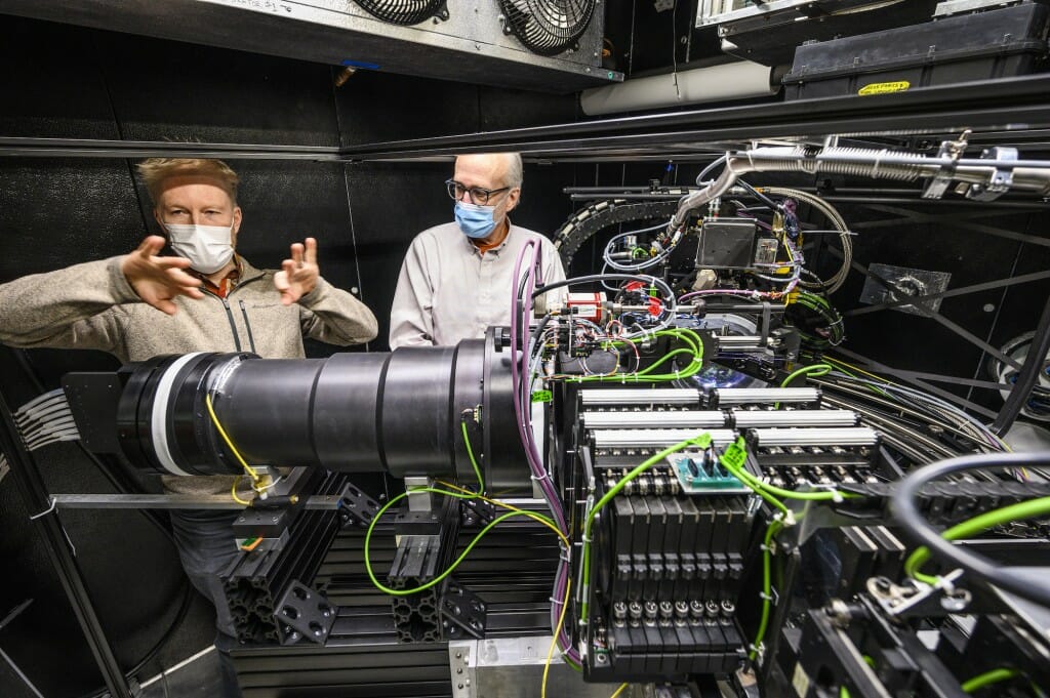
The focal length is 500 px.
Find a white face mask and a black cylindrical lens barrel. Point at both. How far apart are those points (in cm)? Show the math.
White face mask: at (202, 245), depth ≈ 94.3 cm
Black cylindrical lens barrel: at (329, 411), depth ≈ 66.1 cm
Difference in the image plane ≈ 45.2 cm
Depth difference = 94.3 - 66.1 = 28.2 cm
Distance = √(difference in the image plane² + depth difference²) = √(45.2² + 28.2²) = 53.3 cm
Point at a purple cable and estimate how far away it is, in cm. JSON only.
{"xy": [523, 375], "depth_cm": 64.8}
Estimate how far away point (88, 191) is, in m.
1.004
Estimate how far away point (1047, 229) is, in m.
1.241
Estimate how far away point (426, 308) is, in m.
1.334
